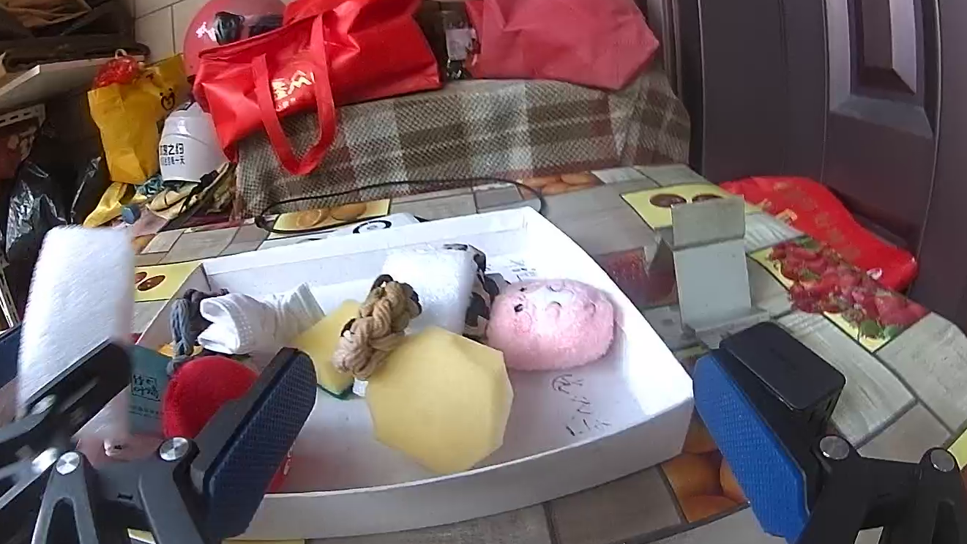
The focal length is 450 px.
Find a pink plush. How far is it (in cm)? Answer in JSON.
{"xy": [553, 321], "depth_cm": 23.0}
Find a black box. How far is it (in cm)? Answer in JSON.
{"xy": [785, 379], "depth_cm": 16.9}
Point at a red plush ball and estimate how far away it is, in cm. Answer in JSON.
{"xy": [198, 395], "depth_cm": 14.6}
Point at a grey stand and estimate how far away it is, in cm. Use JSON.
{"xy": [711, 274], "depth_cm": 27.6}
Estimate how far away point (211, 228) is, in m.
0.537
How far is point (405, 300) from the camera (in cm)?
20.5
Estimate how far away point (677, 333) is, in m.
0.272
